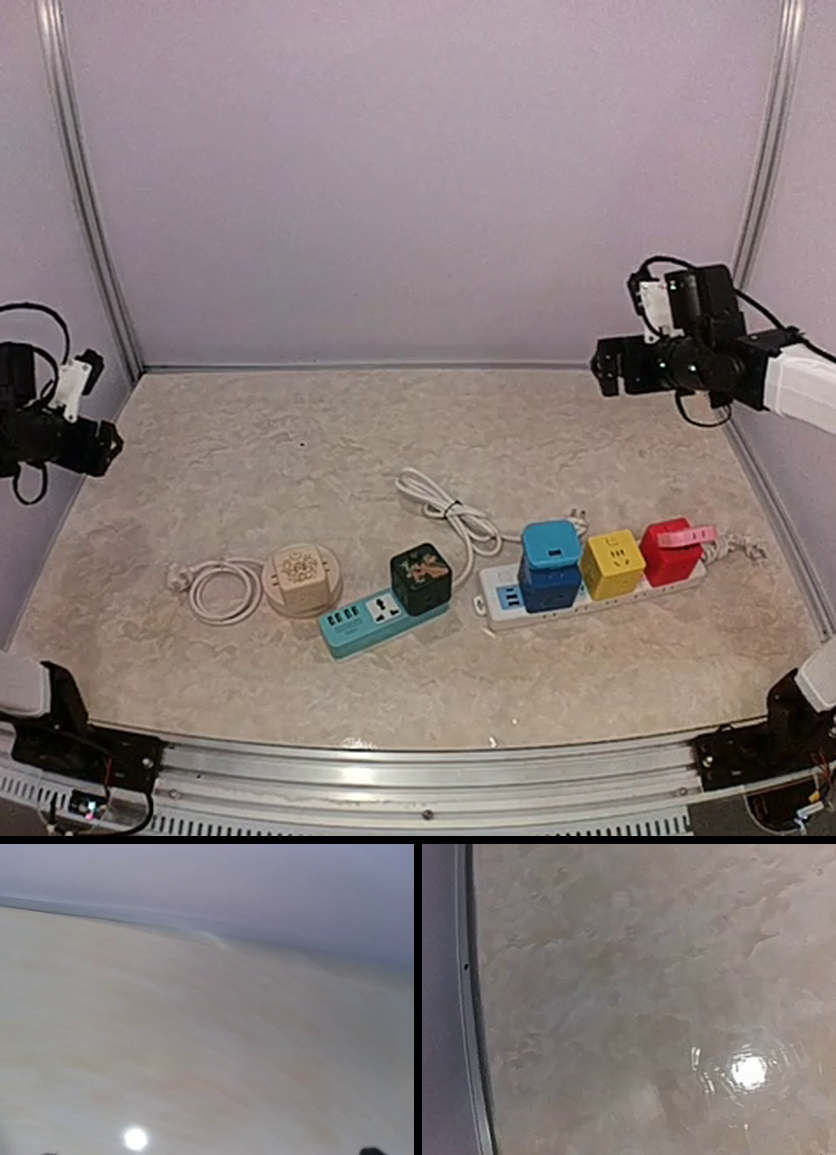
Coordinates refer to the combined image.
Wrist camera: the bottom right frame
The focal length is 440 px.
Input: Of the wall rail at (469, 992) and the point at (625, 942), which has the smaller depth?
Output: point at (625, 942)
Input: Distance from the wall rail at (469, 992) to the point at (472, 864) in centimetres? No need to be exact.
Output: 11
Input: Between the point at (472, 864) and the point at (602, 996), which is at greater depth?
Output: point at (472, 864)
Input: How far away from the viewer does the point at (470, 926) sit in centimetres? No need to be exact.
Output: 35
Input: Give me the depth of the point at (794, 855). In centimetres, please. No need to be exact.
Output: 29
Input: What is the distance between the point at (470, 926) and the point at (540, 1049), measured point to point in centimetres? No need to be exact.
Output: 13
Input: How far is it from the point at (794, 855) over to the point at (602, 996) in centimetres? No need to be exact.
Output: 17
